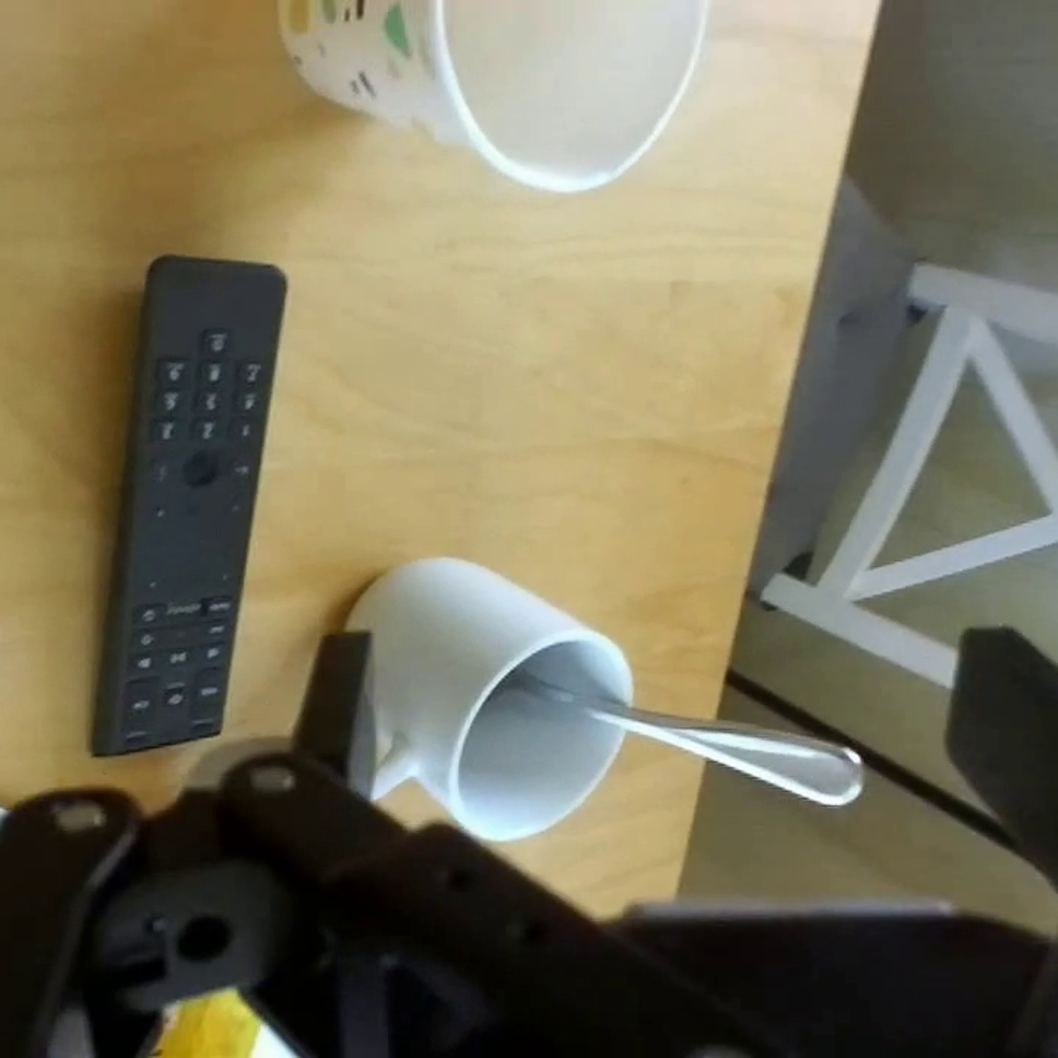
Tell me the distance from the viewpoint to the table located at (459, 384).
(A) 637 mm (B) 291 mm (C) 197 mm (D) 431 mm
(D)
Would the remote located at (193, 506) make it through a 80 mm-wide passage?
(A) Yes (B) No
(A)
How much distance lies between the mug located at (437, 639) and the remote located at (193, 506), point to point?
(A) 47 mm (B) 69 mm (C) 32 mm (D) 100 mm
(D)
